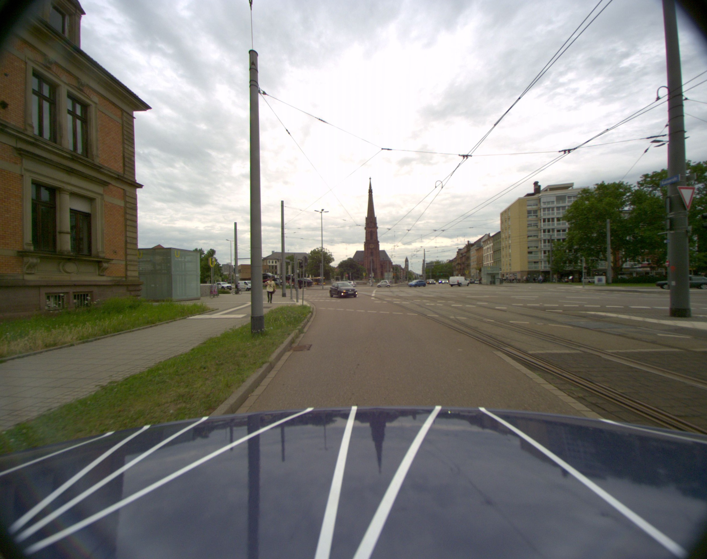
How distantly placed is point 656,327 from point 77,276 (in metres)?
20.5

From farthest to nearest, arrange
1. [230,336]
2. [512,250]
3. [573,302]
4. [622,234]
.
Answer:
[512,250]
[622,234]
[573,302]
[230,336]

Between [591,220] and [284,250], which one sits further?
[591,220]

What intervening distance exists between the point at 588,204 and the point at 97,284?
65159 mm

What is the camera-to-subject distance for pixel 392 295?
23344mm

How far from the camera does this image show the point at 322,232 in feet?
150

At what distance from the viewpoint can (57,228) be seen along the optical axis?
978cm

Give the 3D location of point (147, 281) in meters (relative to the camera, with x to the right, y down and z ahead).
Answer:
(-16.31, -0.04, 19.53)

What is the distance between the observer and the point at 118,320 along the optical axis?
863cm

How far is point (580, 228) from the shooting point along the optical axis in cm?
4734

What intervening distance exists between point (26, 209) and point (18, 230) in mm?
794

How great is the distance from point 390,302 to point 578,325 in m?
9.81

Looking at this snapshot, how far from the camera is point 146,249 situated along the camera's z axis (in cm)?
1932

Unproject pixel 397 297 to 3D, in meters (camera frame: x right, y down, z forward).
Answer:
(3.54, 1.26, 20.65)

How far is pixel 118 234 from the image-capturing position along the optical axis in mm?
12022

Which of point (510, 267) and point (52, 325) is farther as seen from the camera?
point (510, 267)

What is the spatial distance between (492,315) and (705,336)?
497cm

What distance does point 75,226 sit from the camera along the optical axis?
1055 centimetres

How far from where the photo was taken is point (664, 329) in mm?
6847

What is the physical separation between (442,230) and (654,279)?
51086mm

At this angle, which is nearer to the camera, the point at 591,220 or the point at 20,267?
the point at 20,267

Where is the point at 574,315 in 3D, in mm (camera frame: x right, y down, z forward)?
(8598, 1279, 9700)

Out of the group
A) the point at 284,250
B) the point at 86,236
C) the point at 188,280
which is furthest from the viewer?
the point at 284,250
